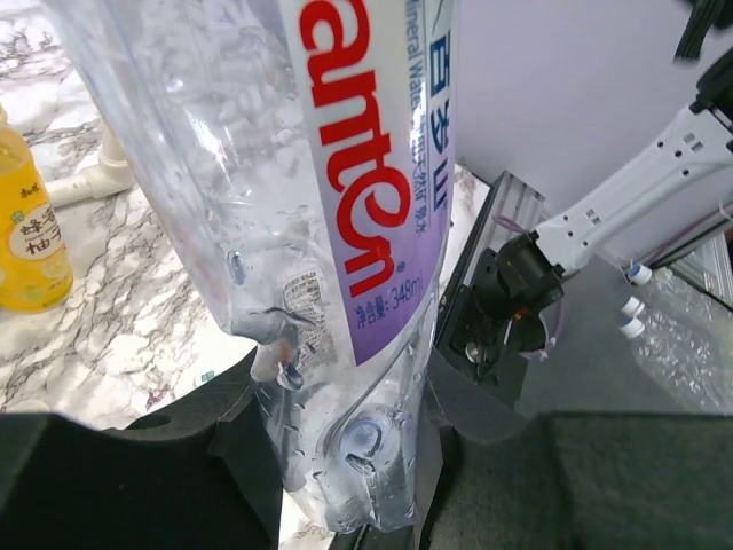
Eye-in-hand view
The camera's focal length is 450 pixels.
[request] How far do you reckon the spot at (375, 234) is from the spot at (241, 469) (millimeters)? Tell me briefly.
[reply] The real-world distance between the spot at (375, 234) and the spot at (241, 469) is approximately 51 millimeters.
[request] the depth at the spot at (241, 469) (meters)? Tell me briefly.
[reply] The spot at (241, 469) lies at roughly 0.082 meters from the camera.
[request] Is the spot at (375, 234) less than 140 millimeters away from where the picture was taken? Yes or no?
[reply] Yes
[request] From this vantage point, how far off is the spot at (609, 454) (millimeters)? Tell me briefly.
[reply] The distance between the lens and the spot at (609, 454) is 32 millimeters.
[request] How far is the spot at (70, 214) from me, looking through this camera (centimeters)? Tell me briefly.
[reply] Along the camera's viewing axis, the spot at (70, 214) is 46.5 centimeters out.
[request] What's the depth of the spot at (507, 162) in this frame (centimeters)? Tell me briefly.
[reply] Along the camera's viewing axis, the spot at (507, 162) is 80.7 centimeters out.
